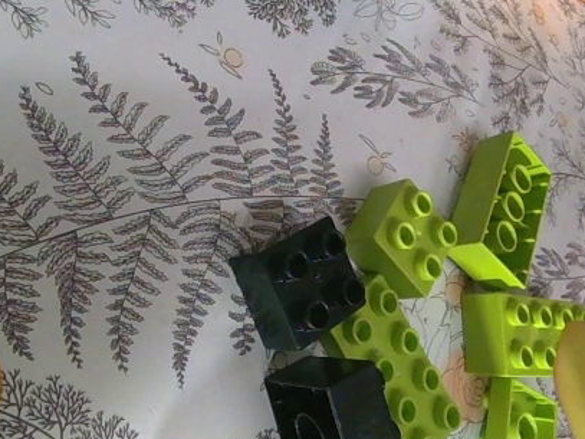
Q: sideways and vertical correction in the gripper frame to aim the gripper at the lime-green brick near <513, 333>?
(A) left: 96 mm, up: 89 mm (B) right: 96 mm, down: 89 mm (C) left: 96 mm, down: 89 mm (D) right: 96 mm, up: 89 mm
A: (B)
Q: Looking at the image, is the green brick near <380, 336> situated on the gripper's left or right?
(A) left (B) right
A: (B)
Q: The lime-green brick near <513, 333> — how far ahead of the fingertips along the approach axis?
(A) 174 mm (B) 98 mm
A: (B)
